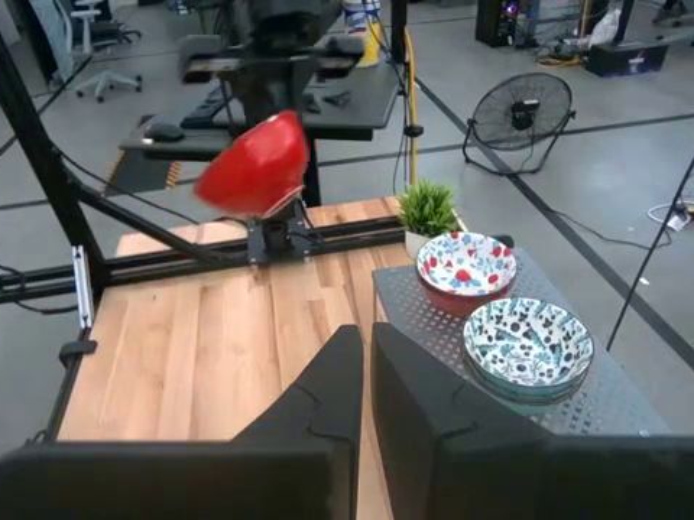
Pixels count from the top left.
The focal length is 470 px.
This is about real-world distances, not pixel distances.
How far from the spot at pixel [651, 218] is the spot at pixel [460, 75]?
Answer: 2.35m
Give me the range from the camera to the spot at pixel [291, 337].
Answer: 0.80m
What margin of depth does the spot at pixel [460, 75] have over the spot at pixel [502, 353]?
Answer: 3.75m
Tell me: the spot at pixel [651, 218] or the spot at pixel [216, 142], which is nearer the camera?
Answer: the spot at pixel [216, 142]
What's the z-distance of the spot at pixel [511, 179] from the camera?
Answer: 2.86m
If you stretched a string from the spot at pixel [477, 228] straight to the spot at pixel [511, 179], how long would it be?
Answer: 0.58m
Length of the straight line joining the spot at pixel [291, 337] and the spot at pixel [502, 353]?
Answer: 0.39m
